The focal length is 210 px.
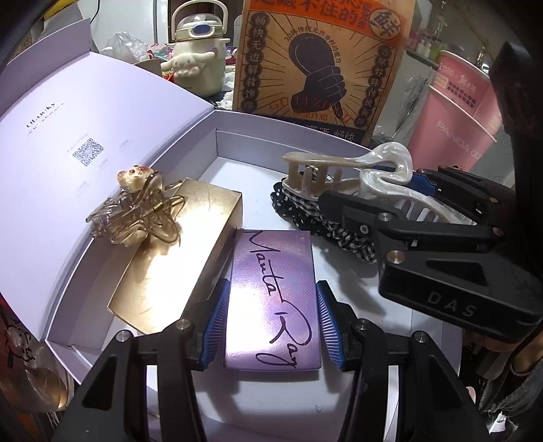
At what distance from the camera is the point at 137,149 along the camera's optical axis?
4.38 inches

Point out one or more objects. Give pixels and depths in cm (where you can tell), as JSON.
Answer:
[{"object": "purple card", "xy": [272, 299], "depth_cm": 10.9}, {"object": "open white box", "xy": [217, 143], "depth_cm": 19.2}, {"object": "small clear clip", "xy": [136, 211]}, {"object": "gold box", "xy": [180, 255], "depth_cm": 10.3}]

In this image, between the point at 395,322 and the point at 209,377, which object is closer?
the point at 209,377

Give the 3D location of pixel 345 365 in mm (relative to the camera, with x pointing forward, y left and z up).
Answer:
(62, -28, -50)

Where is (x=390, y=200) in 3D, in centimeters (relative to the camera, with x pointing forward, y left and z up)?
(9.7, -6.3, 1.6)

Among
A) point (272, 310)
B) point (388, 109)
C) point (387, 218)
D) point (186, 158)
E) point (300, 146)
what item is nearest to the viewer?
point (387, 218)

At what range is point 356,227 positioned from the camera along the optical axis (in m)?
0.099

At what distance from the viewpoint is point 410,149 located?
16.9cm

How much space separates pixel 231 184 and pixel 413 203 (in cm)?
14.9

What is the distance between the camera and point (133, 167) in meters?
0.099

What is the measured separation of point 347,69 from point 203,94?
0.846 feet

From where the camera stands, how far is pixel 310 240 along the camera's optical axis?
134 mm

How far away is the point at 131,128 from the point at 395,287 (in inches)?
7.12

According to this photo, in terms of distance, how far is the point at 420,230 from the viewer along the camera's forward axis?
7.0 cm

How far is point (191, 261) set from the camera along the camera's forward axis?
0.102m

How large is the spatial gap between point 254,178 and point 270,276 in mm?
108

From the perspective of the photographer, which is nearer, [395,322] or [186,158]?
[395,322]

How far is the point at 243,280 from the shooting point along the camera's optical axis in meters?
0.115
